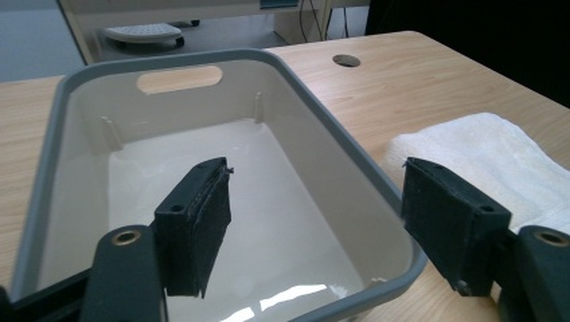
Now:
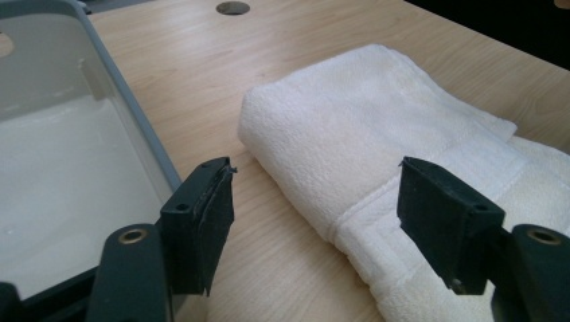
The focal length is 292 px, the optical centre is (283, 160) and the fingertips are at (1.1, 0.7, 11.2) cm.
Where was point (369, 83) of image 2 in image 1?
[488, 145]
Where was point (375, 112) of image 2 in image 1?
[498, 169]
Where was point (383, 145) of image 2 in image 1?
[512, 196]
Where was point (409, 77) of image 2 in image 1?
[521, 144]
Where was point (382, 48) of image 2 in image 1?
[497, 117]
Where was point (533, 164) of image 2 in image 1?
out of view
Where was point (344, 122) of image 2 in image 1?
[480, 174]
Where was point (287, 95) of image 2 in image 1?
[430, 146]
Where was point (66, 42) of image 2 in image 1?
[255, 79]
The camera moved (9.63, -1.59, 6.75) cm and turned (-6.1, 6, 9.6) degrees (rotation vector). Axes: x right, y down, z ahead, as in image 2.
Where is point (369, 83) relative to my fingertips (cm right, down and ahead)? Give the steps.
Same point in image 1: (488, 145)
Lens distortion: small
Corrected for the turn = (488, 145) rotated by (6.1, -6, -9.6) degrees = (441, 86)
Parallax in x = 441 − 369 = 72 px
Pixels from centre = 441 − 283 = 158 px
Depth = (focal length × move right − pixels from centre × move ahead) / parallax = (292 × 9.63 − 158 × 6.75) / 72 = (2811.96 − 1066.5) / 72 = 1745.46 / 72 = 24.2 cm
Right of the camera = (x − centre x) × depth / focal length = (369 − 283) × 24.2 / 292 = 7.1 cm
Down from the camera = (y − centre y) × depth / focal length = (83 − 160) × 24.2 / 292 = -6.4 cm
From the fingertips = (right, down, depth) − fingertips = (7.1, -6.4, 24.2) − (1.1, 0.7, 11.2) = (6.0, -7.1, 13.0) cm
Between the fingers? no
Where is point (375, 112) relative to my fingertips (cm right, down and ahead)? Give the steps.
Same point in image 1: (498, 169)
Lens distortion: small
Corrected for the turn = (498, 169) rotated by (6.1, -6, -9.6) degrees = (452, 107)
Parallax in x = 452 − 375 = 77 px
Pixels from centre = 452 − 283 = 169 px
Depth = (focal length × move right − pixels from centre × move ahead) / parallax = (292 × 9.63 − 169 × 6.75) / 77 = (2811.96 − 1140.75) / 77 = 1671.21 / 77 = 21.7 cm
Right of the camera = (x − centre x) × depth / focal length = (375 − 283) × 21.7 / 292 = 6.8 cm
Down from the camera = (y − centre y) × depth / focal length = (112 − 160) × 21.7 / 292 = -3.6 cm
From the fingertips = (right, down, depth) − fingertips = (6.8, -3.6, 21.7) − (1.1, 0.7, 11.2) = (5.7, -4.3, 10.5) cm
Between the fingers? no
